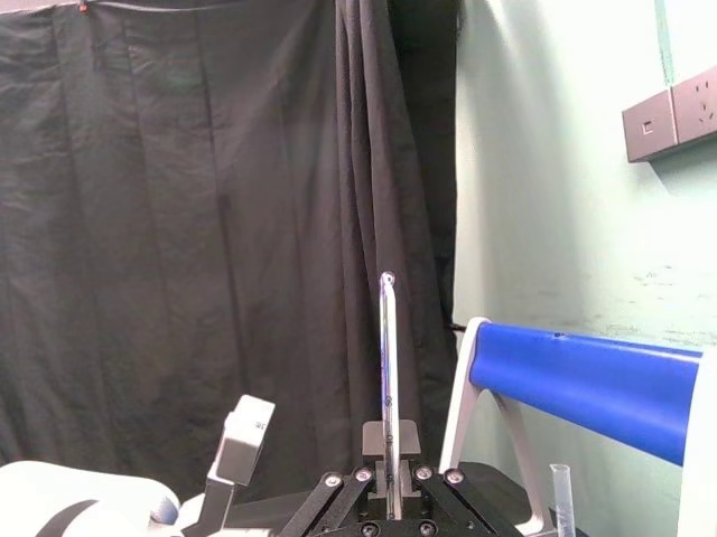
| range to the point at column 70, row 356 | 115.6 cm. |
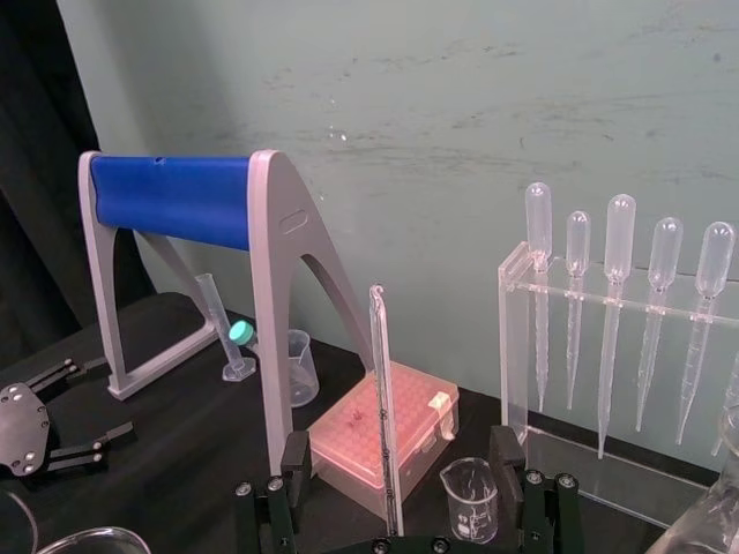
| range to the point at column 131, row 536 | 24.7 cm. |
